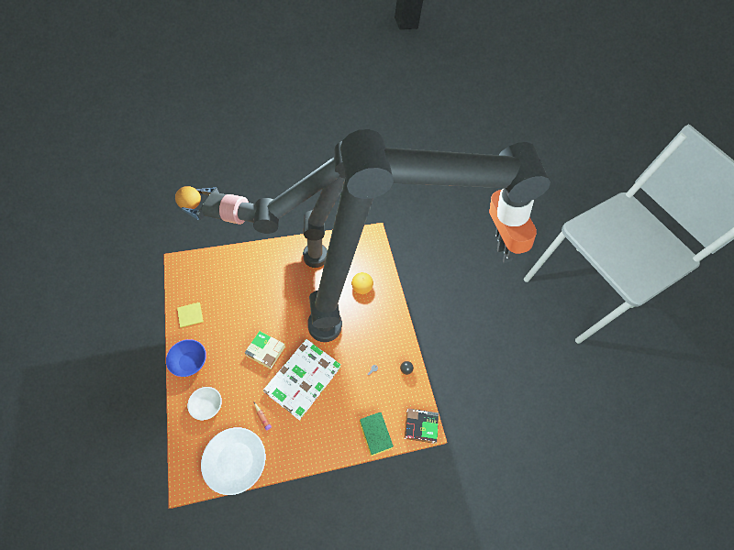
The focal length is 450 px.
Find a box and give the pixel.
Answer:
(264, 349)

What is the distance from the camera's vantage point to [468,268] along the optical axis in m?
2.307

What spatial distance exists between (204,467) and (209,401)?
0.565 ft

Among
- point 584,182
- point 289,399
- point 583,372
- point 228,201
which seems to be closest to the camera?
point 228,201

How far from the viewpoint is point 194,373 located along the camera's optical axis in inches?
49.17

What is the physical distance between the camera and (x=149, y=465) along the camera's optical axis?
1.759 metres

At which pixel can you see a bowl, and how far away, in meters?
[185, 357], 1.294 meters

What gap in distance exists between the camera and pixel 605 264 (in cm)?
182.3

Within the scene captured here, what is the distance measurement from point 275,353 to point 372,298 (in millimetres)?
349

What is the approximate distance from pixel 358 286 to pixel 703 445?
1747 millimetres

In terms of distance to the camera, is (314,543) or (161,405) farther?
(161,405)

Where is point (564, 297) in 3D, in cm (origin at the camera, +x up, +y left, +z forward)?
(-11.3, -99.6, 226.6)

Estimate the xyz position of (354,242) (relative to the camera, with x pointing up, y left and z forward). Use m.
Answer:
(0.067, 0.026, 0.930)

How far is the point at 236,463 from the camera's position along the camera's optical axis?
3.842 ft

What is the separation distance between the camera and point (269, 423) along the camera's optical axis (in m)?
1.216

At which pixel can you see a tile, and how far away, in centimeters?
(190, 314), 135.6 centimeters

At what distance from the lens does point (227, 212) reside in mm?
1129

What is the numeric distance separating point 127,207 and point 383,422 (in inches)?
72.84

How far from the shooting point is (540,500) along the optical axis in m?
1.806

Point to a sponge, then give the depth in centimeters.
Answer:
[375, 434], 120.3 centimeters

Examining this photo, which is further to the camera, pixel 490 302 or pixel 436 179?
pixel 490 302
